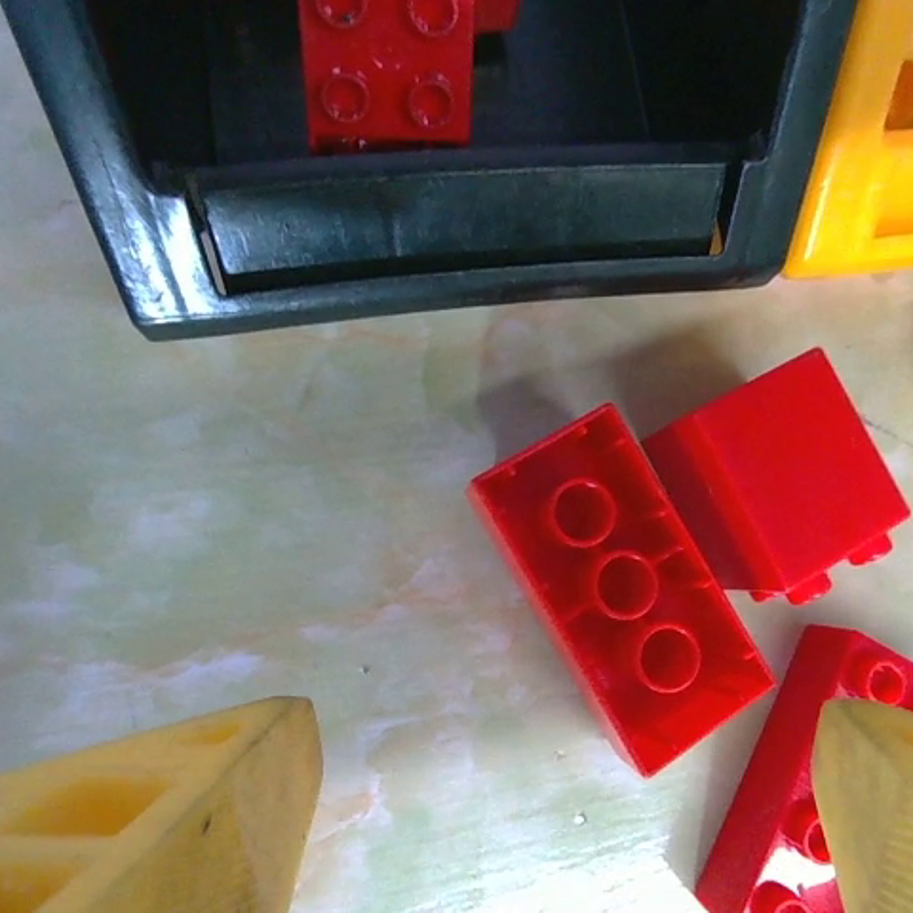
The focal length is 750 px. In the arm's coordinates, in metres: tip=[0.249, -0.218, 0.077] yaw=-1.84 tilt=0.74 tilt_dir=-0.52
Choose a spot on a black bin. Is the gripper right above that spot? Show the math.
Black bin: pixel (463, 219)
Going straight down, the gripper lands at: (498, 657)
Gap right in the picture ≈ -0.015 m
Gap up in the picture ≈ 0.076 m
Picture right, in the arm's axes = (cos(yaw), sin(yaw)) = (cos(-1.84), sin(-1.84)) = (-0.266, -0.964)
Picture up, in the arm's axes = (-sin(yaw), cos(yaw)) = (0.964, -0.266)
Move = gap right * picture right + gap up * picture up = -0.015 * (-0.266, -0.964) + 0.076 * (0.964, -0.266) = (0.077, -0.006) m
New position = tip + move = (0.249, -0.218) + (0.077, -0.006) = (0.326, -0.224) m
Length of the move = sqrt(0.077^2 + (-0.006)^2) = 0.077 m
Lined up (within 0.02 m)? 0.077 >= 0.02, so no
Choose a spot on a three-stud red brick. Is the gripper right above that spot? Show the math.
Three-stud red brick: pixel (621, 586)
Going straight down, the gripper lands at: (498, 657)
Gap right in the picture ≈ 0.021 m
Gap up in the picture ≈ 0.015 m
Picture right, in the arm's axes = (cos(yaw), sin(yaw)) = (cos(-1.84), sin(-1.84)) = (-0.266, -0.964)
Picture up, in the arm's axes = (-sin(yaw), cos(yaw)) = (0.964, -0.266)
Move = gap right * picture right + gap up * picture up = 0.021 * (-0.266, -0.964) + 0.015 * (0.964, -0.266) = (0.009, -0.024) m
New position = tip + move = (0.249, -0.218) + (0.009, -0.024) = (0.258, -0.242) m
Length of the move = sqrt(0.009^2 + (-0.024)^2) = 0.026 m
Lined up (within 0.02 m)? 0.026 >= 0.02, so no
